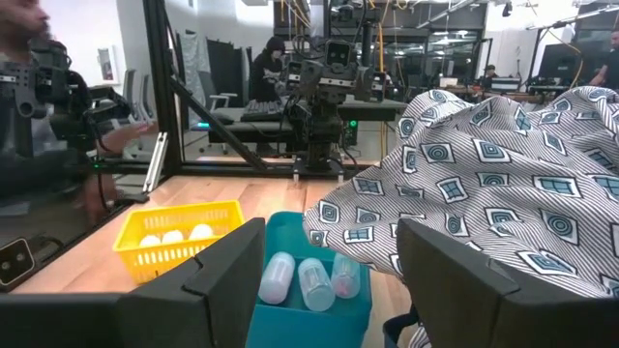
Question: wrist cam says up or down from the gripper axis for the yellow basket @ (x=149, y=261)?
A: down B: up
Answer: A

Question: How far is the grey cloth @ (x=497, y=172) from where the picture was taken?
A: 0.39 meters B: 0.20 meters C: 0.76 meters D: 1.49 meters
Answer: B

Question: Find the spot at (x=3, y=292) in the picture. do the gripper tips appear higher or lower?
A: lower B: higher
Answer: B

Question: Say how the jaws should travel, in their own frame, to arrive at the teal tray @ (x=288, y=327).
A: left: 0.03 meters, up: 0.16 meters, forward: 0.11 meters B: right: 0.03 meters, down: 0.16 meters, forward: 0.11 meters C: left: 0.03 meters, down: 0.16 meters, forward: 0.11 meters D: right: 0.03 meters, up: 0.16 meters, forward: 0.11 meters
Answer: C

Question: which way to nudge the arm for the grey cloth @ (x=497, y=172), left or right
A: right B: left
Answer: A

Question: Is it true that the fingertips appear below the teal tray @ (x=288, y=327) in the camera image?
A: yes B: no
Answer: B

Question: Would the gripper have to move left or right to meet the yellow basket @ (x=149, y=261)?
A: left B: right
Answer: A

